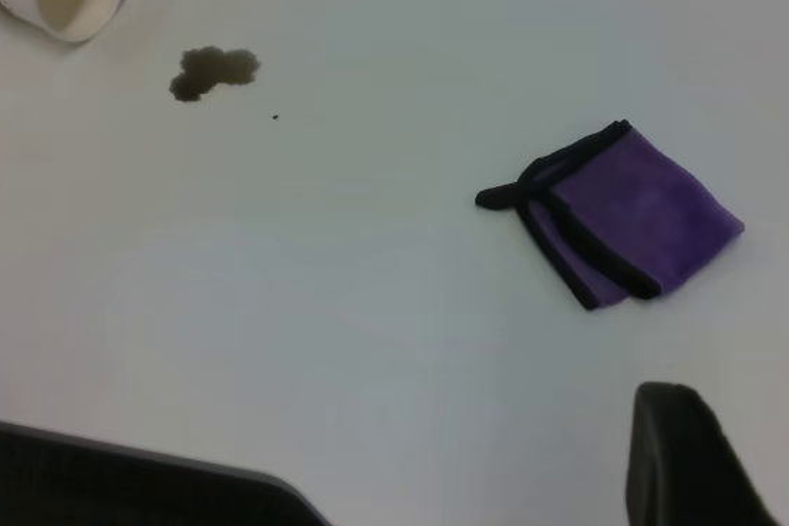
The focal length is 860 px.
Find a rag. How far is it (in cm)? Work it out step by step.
Position in the image: (630, 209)
Edge pixels: (548, 155), (682, 283)
Apparent size = √((682 − 548)² + (283 − 155)²) = 185 px
Real size ≈ 11.8 cm
Distance from the camera = focal length × real size / apparent size = 860 × 11.8 / 185 = 54.9 cm
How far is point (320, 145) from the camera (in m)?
0.586
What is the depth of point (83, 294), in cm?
52.1
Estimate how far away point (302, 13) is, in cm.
65.3
